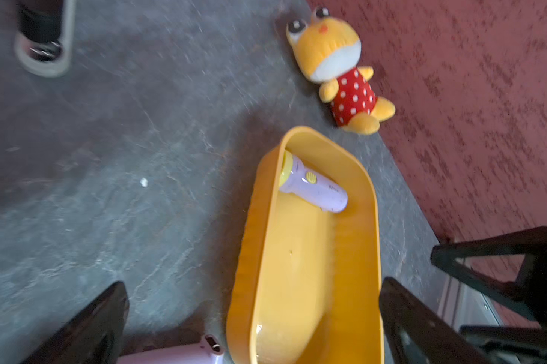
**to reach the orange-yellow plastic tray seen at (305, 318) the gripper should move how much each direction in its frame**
6.0 centimeters right, 20.8 centimeters down and 11.6 centimeters forward, relative to the hand.

